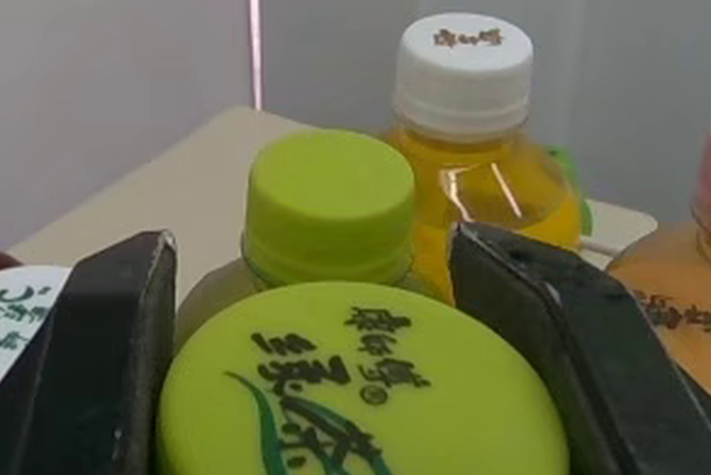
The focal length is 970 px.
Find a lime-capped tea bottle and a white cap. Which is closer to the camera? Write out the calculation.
Lime-capped tea bottle: pixel (366, 466), depth ≈ 6.6 cm
White cap: pixel (463, 64), depth ≈ 19.9 cm
Comparison: 6.6 < 19.9
Answer: lime-capped tea bottle
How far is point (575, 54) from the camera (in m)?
0.928
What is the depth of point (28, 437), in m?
0.064
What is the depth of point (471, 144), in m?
0.208
